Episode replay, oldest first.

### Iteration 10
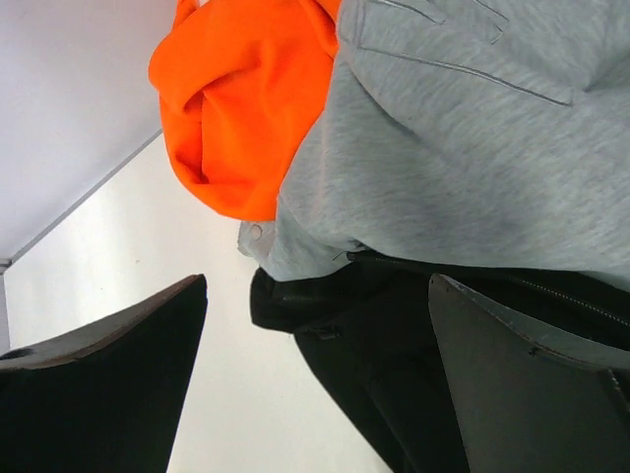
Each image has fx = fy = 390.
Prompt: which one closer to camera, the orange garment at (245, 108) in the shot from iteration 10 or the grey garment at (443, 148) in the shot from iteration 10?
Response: The grey garment

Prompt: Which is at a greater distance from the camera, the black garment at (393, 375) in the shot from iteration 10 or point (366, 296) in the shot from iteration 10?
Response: Point (366, 296) in the shot from iteration 10


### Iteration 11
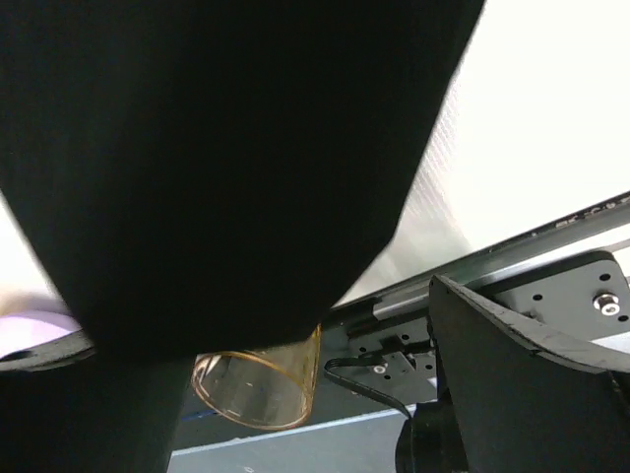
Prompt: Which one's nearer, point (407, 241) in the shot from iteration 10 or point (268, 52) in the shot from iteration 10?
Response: Point (407, 241) in the shot from iteration 10

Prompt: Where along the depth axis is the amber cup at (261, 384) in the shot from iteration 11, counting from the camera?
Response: 285 mm


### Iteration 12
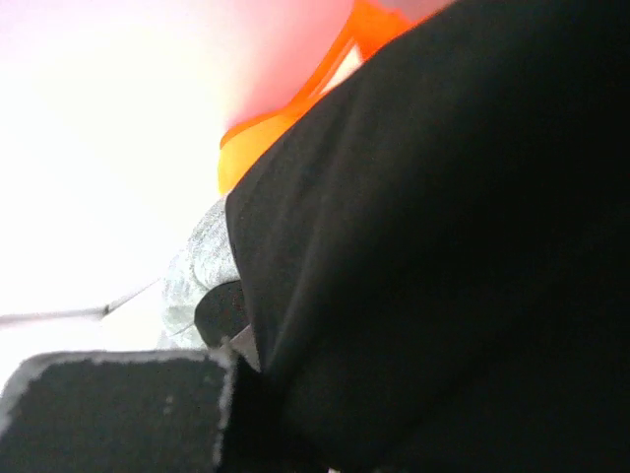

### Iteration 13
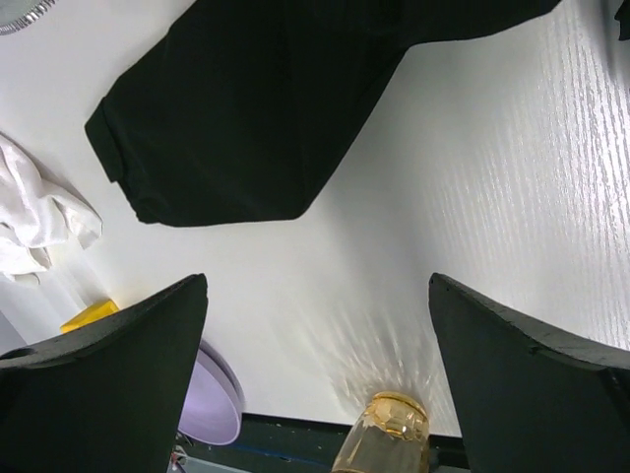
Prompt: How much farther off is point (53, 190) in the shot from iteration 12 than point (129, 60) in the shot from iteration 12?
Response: 133 mm

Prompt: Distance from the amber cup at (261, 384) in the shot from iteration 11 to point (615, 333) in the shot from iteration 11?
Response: 258 mm

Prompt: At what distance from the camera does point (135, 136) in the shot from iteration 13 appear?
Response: 323 mm

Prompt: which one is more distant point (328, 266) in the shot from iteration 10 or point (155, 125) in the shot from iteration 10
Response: Point (155, 125) in the shot from iteration 10

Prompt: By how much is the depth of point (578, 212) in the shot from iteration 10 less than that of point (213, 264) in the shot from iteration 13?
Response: 244 mm

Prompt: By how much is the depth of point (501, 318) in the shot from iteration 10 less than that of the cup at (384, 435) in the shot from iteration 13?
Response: 244 mm

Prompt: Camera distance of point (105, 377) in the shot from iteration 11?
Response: 80 mm

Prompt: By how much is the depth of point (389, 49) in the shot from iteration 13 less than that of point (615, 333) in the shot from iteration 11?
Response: 75 mm

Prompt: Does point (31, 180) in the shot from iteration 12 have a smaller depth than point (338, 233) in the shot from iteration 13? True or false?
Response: False

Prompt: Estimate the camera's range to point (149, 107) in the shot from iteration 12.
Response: 361 mm

